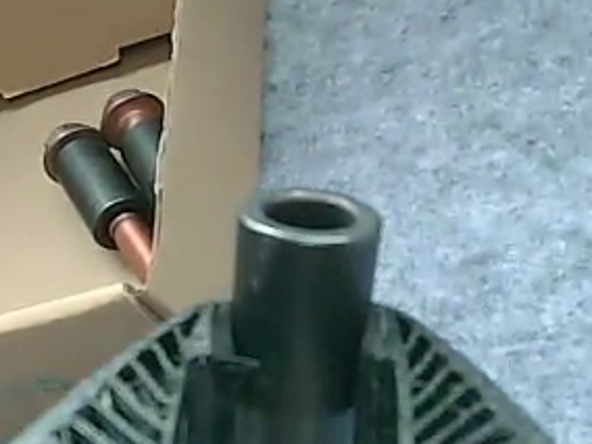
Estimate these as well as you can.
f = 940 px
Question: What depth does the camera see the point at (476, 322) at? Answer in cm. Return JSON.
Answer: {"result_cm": 22.1}

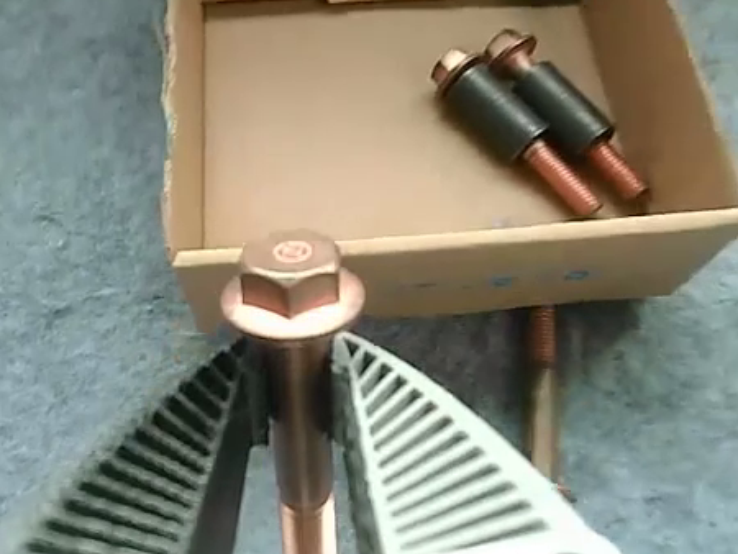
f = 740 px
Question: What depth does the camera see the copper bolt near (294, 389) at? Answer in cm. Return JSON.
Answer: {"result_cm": 11.6}

